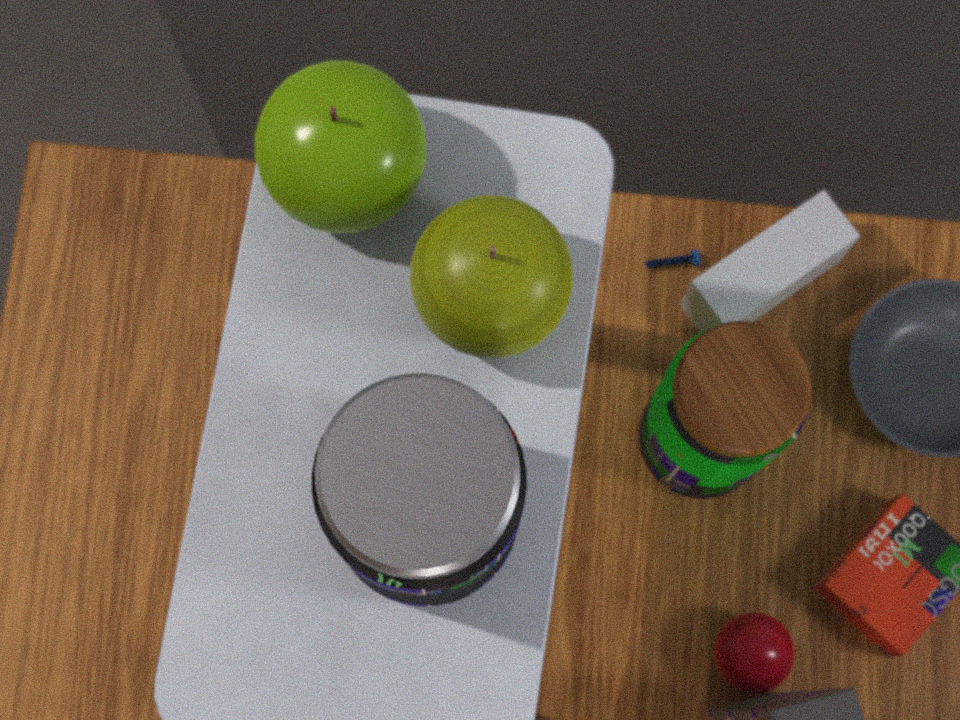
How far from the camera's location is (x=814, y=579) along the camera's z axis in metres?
0.893

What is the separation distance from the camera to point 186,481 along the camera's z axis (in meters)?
0.902

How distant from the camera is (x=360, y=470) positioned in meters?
0.518

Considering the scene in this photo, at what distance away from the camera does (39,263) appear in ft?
3.047

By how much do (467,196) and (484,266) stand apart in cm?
7.4

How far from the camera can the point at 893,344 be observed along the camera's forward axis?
0.918m

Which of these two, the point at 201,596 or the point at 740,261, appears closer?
the point at 201,596

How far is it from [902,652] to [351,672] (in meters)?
0.365

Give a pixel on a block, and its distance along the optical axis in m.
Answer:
[771,265], 0.878 m

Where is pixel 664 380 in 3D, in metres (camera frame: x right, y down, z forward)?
(0.091, 0.010, 0.793)

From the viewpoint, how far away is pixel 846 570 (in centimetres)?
86.3

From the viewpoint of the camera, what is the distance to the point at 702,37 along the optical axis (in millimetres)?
1252

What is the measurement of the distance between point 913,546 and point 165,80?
1.209m

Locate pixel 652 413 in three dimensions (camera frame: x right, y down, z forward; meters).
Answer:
(0.090, 0.028, 0.834)

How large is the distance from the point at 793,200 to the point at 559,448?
40.69 inches

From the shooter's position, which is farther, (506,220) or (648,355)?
(648,355)

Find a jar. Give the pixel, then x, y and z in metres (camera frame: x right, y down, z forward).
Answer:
(420, 488), at (-0.019, 0.041, 0.517)

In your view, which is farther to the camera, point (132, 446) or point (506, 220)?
point (132, 446)

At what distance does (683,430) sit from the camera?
775 mm
